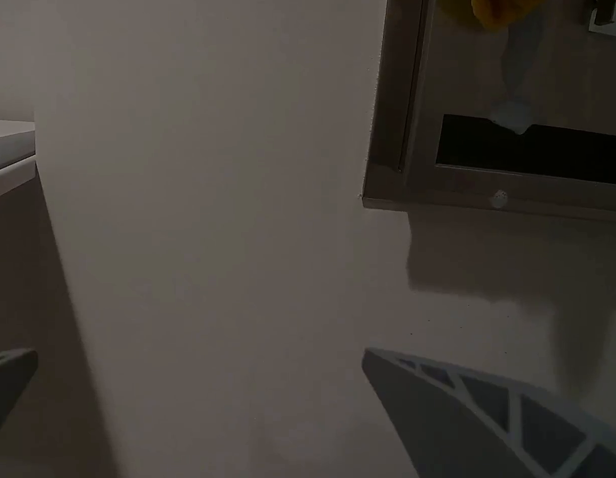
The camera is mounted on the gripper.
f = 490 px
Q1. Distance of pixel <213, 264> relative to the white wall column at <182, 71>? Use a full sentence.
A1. The distance from the white wall column at <182, 71> to pixel <213, 264> is 6.5 in.

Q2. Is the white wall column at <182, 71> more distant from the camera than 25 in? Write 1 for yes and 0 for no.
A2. 0

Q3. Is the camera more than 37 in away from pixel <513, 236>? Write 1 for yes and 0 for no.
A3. 0

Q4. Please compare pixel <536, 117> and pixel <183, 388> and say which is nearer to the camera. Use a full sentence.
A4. Out of pixel <536, 117> and pixel <183, 388>, closest to the camera is pixel <536, 117>.

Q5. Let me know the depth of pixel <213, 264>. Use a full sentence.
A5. Relative to the camera, pixel <213, 264> sits at a depth of 16.7 in.

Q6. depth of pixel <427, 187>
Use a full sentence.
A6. The distance between the lens and pixel <427, 187> is 14.1 in.

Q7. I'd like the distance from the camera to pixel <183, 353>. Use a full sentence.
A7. Pixel <183, 353> lies at roughly 17.7 in from the camera.

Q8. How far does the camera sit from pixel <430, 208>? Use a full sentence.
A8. From the lens, pixel <430, 208> is about 16.5 in away.

